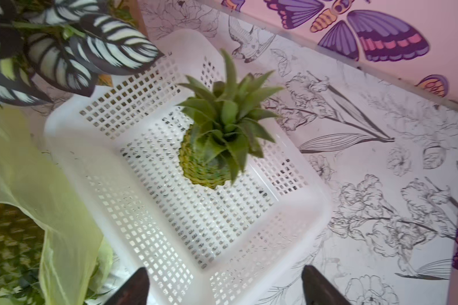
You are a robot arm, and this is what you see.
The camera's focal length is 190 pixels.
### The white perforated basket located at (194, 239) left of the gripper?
Yes.

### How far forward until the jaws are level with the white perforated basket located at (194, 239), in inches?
7.6

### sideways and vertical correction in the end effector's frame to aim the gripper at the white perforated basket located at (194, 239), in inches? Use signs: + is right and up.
-2.3, -6.7

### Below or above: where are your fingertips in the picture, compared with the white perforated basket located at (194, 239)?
Below.

